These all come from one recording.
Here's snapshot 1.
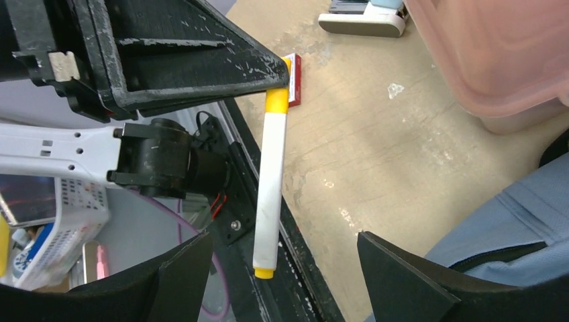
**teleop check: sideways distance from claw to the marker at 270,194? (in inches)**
0.3in to the left.

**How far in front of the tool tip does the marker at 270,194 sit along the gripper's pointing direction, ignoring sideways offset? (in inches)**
0.8in or so.

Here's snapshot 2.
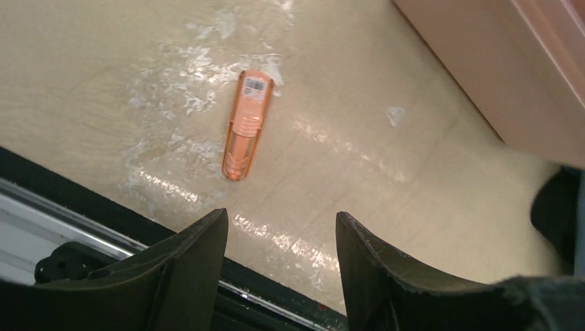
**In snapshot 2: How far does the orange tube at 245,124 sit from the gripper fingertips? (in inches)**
That's about 3.9in.

